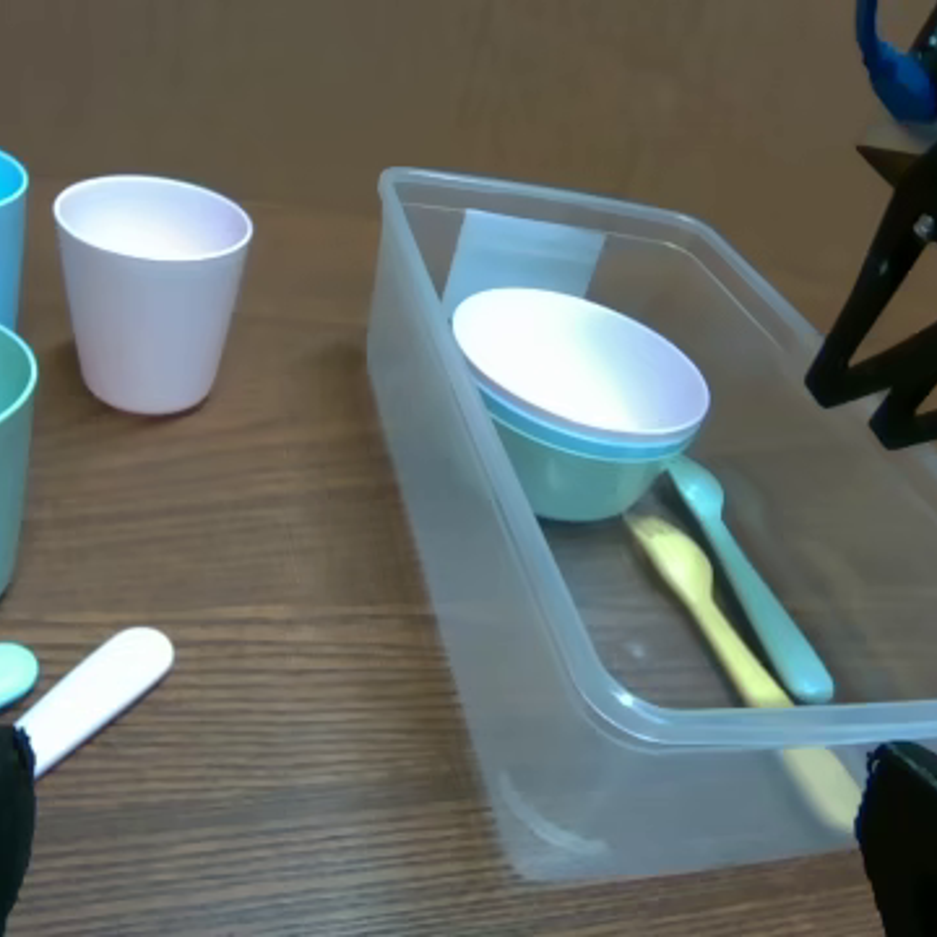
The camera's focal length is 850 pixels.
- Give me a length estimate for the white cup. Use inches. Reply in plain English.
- Based on the photo, the length of the white cup is estimated at 4.0 inches.
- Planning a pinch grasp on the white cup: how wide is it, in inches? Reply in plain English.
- The real width of the white cup is roughly 2.5 inches.
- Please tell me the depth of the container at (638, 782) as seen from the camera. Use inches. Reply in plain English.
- The range from the camera to the container at (638, 782) is 7.9 inches.
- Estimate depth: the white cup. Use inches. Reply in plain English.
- The camera sees the white cup at a depth of 14.6 inches.
